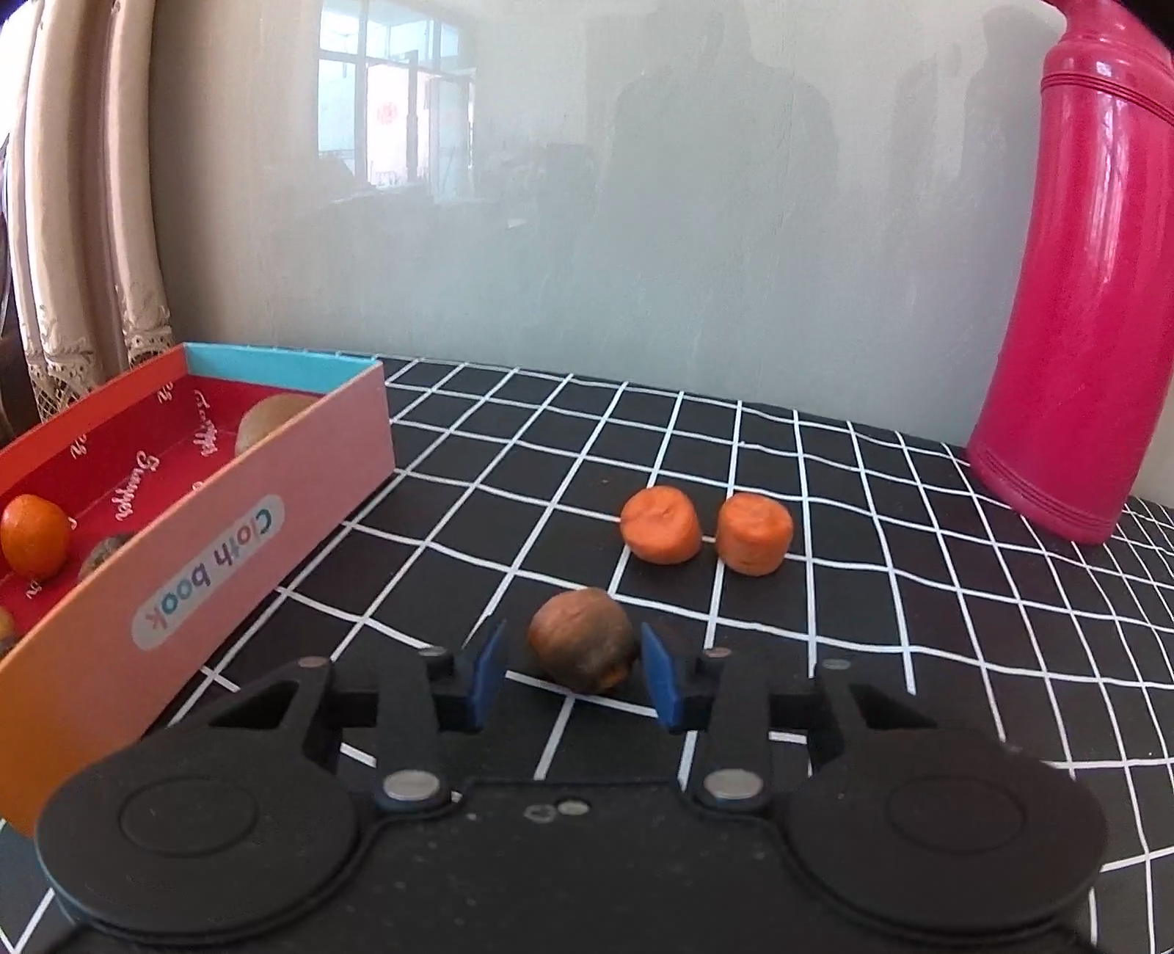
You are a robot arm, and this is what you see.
<question>How far does the small brown wrinkled fruit at (x=584, y=650) sit from the red-lined box at (x=221, y=544)? In inches, please. Roughly is fine. Write numbers in words.</question>
<answer>Five inches.</answer>
<question>How wide must the gripper open to fit around the small brown wrinkled fruit? In inches, please. Roughly is fine. Write numbers in words.</question>
<answer>One inch.</answer>
<question>Compute the depth of the small brown wrinkled fruit in camera coordinates. In inches, please. Roughly is fine. Write numbers in words.</question>
<answer>Six inches.</answer>
